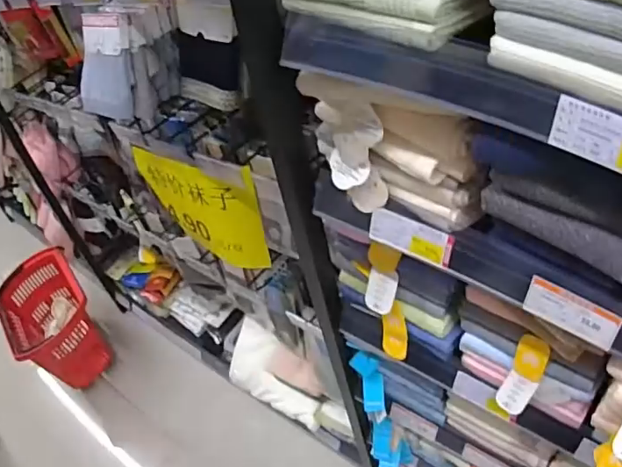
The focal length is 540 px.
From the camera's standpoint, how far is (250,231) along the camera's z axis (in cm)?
91.5

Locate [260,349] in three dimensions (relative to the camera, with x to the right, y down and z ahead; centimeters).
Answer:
(-13.6, 30.1, 139.6)

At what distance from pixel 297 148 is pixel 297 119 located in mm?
36

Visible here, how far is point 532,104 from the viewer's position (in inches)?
14.16

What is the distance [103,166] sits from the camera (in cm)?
153.2

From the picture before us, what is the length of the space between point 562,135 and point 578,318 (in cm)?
19.9

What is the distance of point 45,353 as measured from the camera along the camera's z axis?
1558mm

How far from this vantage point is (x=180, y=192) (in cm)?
95.2

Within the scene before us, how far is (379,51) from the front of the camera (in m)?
0.436

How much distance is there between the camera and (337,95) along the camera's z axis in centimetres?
52.5

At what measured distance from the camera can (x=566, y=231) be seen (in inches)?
16.40

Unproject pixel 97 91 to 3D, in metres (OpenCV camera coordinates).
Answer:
(-0.354, -0.246, 0.829)

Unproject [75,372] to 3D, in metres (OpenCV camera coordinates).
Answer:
(-0.824, 0.436, 1.694)

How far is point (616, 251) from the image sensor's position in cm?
39.1
